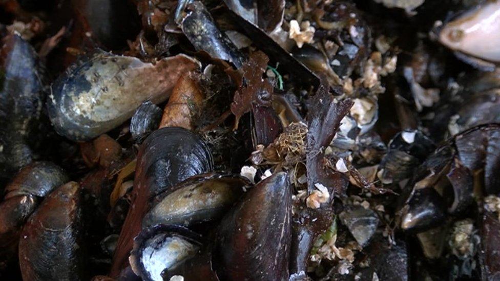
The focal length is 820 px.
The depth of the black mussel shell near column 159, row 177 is 260 mm.
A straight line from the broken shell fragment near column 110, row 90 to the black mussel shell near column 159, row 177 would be 51 mm long.
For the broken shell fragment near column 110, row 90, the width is 27 mm.
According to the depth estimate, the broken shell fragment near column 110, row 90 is 296 mm from the camera.
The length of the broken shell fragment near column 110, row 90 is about 56 mm.
